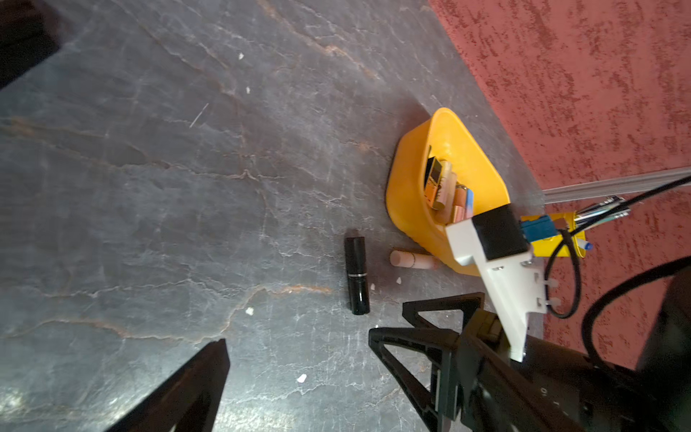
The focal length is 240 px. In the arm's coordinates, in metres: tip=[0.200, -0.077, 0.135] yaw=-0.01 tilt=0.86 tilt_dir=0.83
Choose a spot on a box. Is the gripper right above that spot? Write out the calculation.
Box: pixel (407, 179)
Spot straight below the gripper: (243, 298)
Gap right in the image ≈ 0.164 m
Gap up in the image ≈ 0.111 m
Image right, in the arm's axes = (cos(yaw), sin(yaw)) = (cos(-0.01), sin(-0.01)) = (1.000, -0.010)
Image up, in the arm's axes = (-sin(yaw), cos(yaw)) = (0.010, 1.000)
Move = gap right · image right + gap up · image up = 0.164 · (1.000, -0.010) + 0.111 · (0.010, 1.000) = (0.165, 0.109) m
Target = tip + move = (0.200, -0.077) + (0.165, 0.109) = (0.365, 0.032) m
Distance to move = √(0.165² + 0.109²) = 0.198 m
Lined up (within 0.02 m)? 0.198 ≥ 0.02, so no
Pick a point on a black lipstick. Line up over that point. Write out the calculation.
Black lipstick: pixel (356, 277)
Spot straight below the gripper: (243, 298)
Gap right in the image ≈ 0.108 m
Gap up in the image ≈ 0.010 m
Image right, in the arm's axes = (cos(yaw), sin(yaw)) = (cos(-0.01), sin(-0.01)) = (1.000, -0.010)
Image up, in the arm's axes = (-sin(yaw), cos(yaw)) = (0.010, 1.000)
Move = gap right · image right + gap up · image up = 0.108 · (1.000, -0.010) + 0.010 · (0.010, 1.000) = (0.108, 0.009) m
Target = tip + move = (0.200, -0.077) + (0.108, 0.009) = (0.308, -0.068) m
Distance to move = √(0.108² + 0.009²) = 0.108 m
Lined up before moving (within 0.02 m)? 0.108 ≥ 0.02, so no
